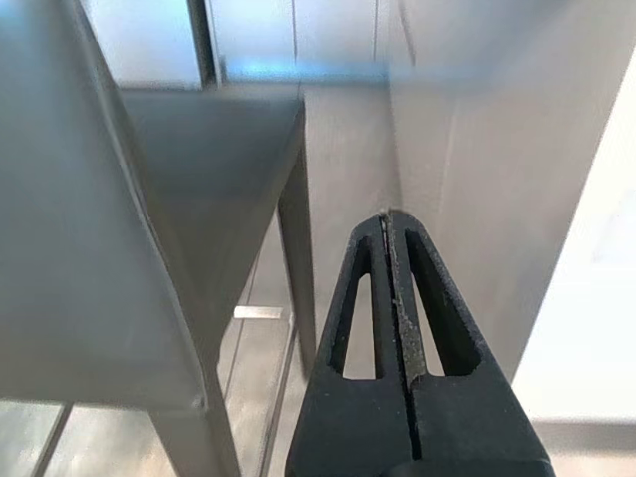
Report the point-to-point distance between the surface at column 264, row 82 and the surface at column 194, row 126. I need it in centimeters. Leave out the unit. 163.8
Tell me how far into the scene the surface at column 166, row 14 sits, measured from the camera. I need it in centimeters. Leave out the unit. 194.3
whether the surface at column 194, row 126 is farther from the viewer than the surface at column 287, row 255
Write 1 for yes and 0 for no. 0
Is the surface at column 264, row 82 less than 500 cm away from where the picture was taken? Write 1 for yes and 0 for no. 1
